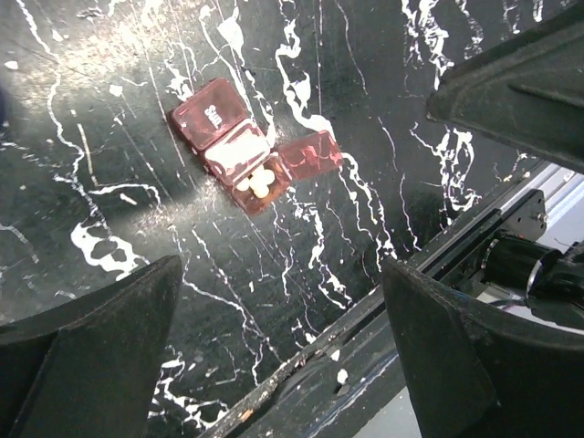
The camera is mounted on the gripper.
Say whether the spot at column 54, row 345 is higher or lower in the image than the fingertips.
lower
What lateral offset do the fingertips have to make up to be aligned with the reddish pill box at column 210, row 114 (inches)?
left 1.7
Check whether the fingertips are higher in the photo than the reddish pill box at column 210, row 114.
no
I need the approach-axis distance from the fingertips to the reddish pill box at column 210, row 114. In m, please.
0.102
